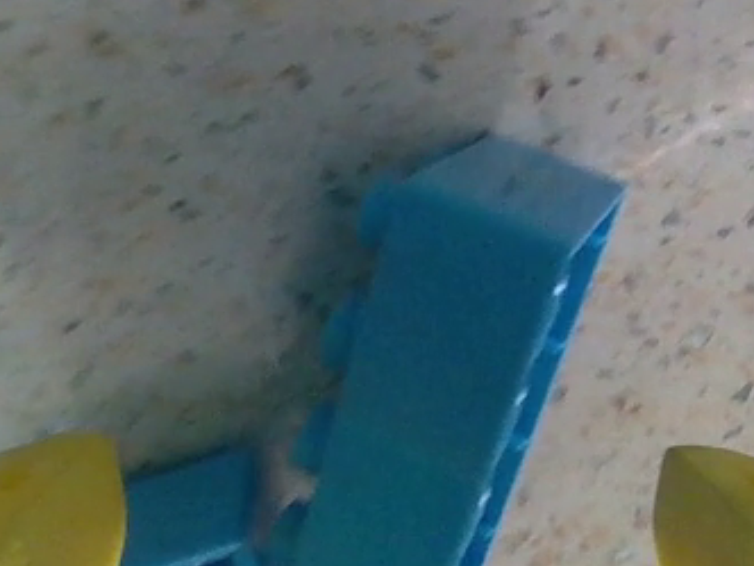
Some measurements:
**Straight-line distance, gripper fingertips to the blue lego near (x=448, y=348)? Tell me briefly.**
Something like 0.6 inches.

